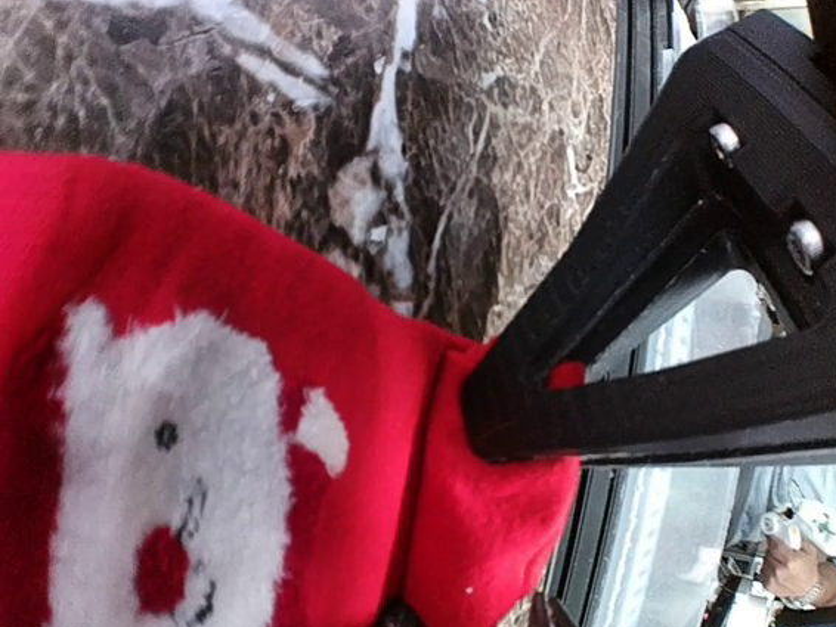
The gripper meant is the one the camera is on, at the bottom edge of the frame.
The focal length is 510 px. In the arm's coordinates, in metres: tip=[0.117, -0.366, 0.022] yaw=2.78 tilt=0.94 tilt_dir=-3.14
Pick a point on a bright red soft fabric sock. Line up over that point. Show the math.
Bright red soft fabric sock: pixel (238, 462)
Spot straight below the gripper: (471, 617)
Gap right in the picture ≈ -0.038 m
Gap up in the picture ≈ 0.041 m
Picture right, in the arm's axes = (cos(yaw), sin(yaw)) = (cos(2.78), sin(2.78)) = (-0.935, 0.354)
Picture up, in the arm's axes = (-sin(yaw), cos(yaw)) = (-0.354, -0.935)
Move = gap right × picture right + gap up × picture up = -0.038 × (-0.935, 0.354) + 0.041 × (-0.354, -0.935) = (0.021, -0.052) m
New position = tip + move = (0.117, -0.366) + (0.021, -0.052) = (0.138, -0.418) m
Distance to move = √(0.021² + (-0.052)²) = 0.056 m
Lined up before the move (within 0.02 m)? 0.056 ≥ 0.02, so no
